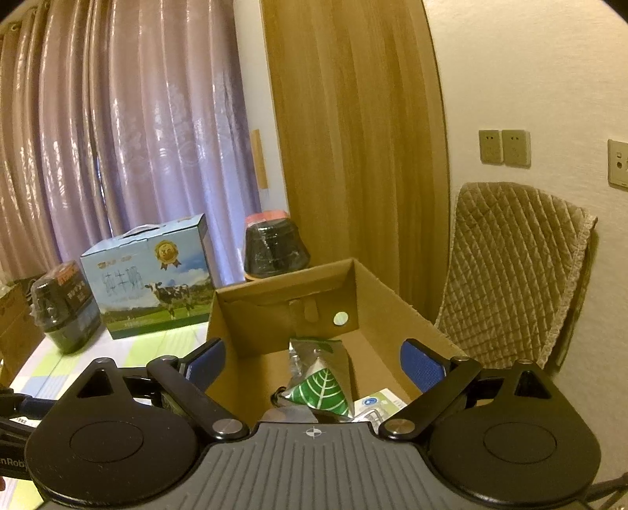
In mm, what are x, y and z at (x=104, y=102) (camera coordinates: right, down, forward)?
(-1075, -880, 1051)

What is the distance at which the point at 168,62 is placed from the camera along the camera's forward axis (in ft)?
3.58

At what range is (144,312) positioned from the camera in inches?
20.98

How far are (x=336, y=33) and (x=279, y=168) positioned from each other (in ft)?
1.34

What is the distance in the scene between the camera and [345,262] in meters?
0.43

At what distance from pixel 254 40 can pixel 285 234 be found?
679mm

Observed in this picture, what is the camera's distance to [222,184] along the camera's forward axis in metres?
1.36

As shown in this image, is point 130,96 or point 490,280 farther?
point 130,96

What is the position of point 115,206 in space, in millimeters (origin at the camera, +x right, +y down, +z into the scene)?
(-1002, -331, 1238)

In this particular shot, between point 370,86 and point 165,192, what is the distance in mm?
1130

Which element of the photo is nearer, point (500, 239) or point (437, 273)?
point (500, 239)

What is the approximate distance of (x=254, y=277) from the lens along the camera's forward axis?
1.738 ft

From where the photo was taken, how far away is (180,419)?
0.185 feet

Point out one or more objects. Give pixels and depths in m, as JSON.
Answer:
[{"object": "dark jar", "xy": [63, 310], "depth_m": 0.456}]

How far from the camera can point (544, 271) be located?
47.4cm

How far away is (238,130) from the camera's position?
129.9 cm

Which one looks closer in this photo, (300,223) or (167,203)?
(300,223)

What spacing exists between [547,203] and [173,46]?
1.70m
